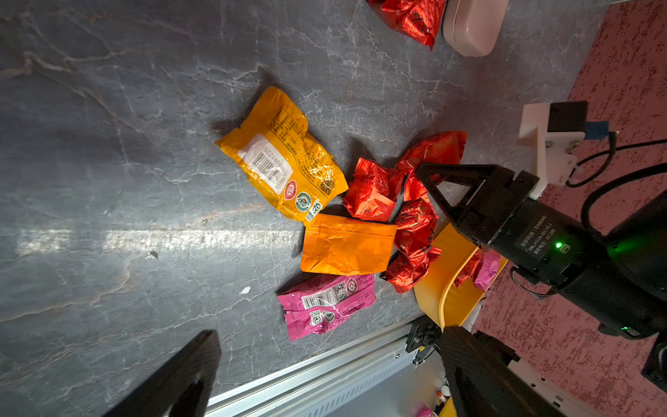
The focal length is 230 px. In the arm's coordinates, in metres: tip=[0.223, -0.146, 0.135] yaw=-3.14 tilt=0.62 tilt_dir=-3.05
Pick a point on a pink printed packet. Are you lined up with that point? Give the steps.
Pink printed packet: at (320, 303)
Where the gripper would land if lowered vertically: (239, 219)
Error right in the picture ≈ 0.057 m
Error up in the picture ≈ -0.093 m
Picture right, in the arm's axes = (cos(yaw), sin(yaw)) = (cos(-3.14), sin(-3.14)) = (-1.000, -0.002)
Picture up, in the arm's axes = (-sin(yaw), cos(yaw)) = (0.002, -1.000)
Move = error right × picture right + error up × picture up = 0.057 × (-1.000, -0.002) + (-0.093) × (0.002, -1.000) = (-0.057, 0.093) m
New position = tip + move = (0.223, -0.146) + (-0.057, 0.093) = (0.166, -0.053) m
Length of the move = √((-0.057)² + 0.093²) = 0.109 m
Lined up (within 0.02 m)? 0.109 ≥ 0.02, so no
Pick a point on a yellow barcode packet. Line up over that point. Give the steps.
Yellow barcode packet: at (288, 165)
Where the gripper would land if lowered vertically: (239, 219)
Error right in the picture ≈ 0.030 m
Error up in the picture ≈ 0.044 m
Picture right, in the arm's axes = (cos(yaw), sin(yaw)) = (cos(-3.14), sin(-3.14)) = (-1.000, -0.002)
Picture up, in the arm's axes = (-sin(yaw), cos(yaw)) = (0.002, -1.000)
Move = error right × picture right + error up × picture up = 0.030 × (-1.000, -0.002) + 0.044 × (0.002, -1.000) = (-0.030, -0.044) m
New position = tip + move = (0.223, -0.146) + (-0.030, -0.044) = (0.193, -0.190) m
Length of the move = √((-0.030)² + (-0.044)²) = 0.053 m
Lined up before moving (within 0.02 m)? 0.053 ≥ 0.02, so no
